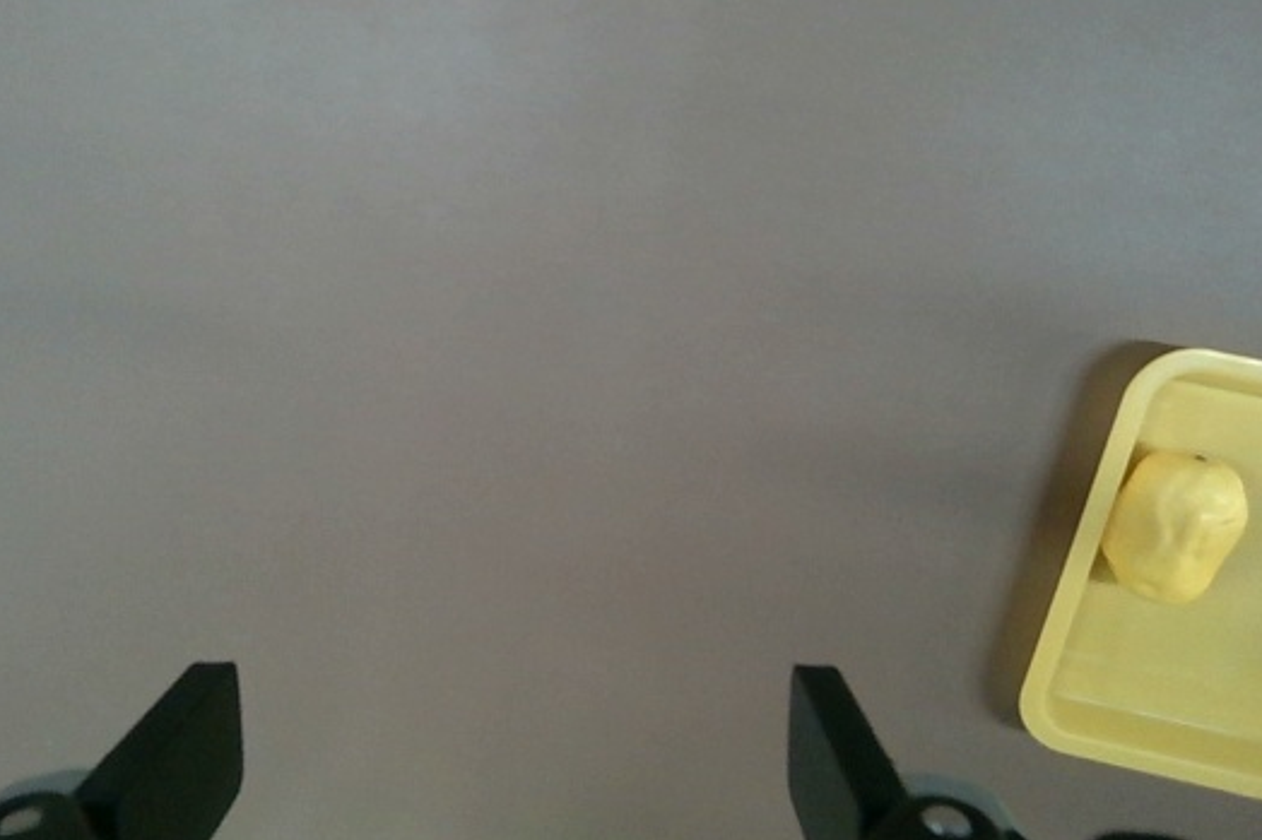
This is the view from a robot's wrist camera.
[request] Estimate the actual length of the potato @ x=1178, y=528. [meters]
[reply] 0.086 m.
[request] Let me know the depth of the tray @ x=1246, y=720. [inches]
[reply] 22.6 in.
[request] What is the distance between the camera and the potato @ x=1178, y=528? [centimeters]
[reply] 51.8 cm.
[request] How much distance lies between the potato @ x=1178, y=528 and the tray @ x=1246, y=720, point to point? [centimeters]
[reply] 16.1 cm.
